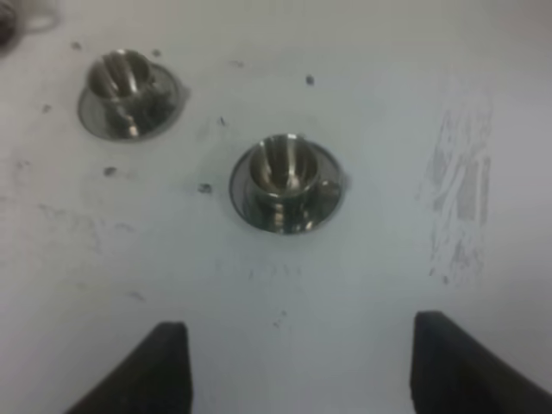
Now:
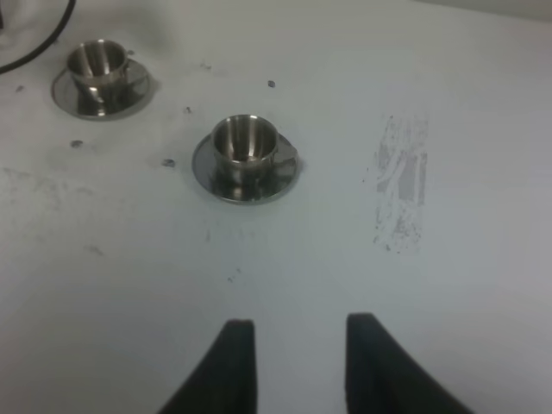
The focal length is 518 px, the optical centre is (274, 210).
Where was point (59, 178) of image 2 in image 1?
[95, 213]
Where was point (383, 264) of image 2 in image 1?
[441, 301]
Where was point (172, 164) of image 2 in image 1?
[209, 189]
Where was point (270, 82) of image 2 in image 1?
[308, 76]
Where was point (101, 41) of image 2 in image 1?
[122, 52]
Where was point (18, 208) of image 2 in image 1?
[57, 251]
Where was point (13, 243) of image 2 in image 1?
[56, 292]
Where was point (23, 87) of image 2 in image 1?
[50, 107]
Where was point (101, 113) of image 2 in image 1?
[132, 131]
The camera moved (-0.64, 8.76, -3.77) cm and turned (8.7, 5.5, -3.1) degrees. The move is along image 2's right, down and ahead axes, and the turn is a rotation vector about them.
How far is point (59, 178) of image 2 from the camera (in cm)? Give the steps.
Same point in image 1: (95, 213)
Lens distortion: small
Without the rotation = (95, 213) rotated by (-8.7, -5.5, 3.1) degrees = (33, 282)
Shift in y = 282 − 178 = 104 px
Pixels from centre = 282 − 210 = 72 px
Depth = (focal length × move down − pixels from centre × move ahead) / shift = (518 × 8.76 − 72 × (-3.77)) / 104 = (4537.68 − (-271.44)) / 104 = 4809.12 / 104 = 46.2 cm
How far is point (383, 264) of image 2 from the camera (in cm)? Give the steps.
Same point in image 1: (441, 301)
Lens distortion: small
Without the rotation = (441, 301) rotated by (-8.7, -5.5, 3.1) degrees = (386, 389)
Shift in y = 389 − 264 = 125 px
Pixels from centre = 389 − 210 = 179 px
Depth = (focal length × move down − pixels from centre × move ahead) / shift = (518 × 8.76 − 179 × (-3.77)) / 125 = (4537.68 − (-674.83)) / 125 = 5212.51 / 125 = 41.7 cm
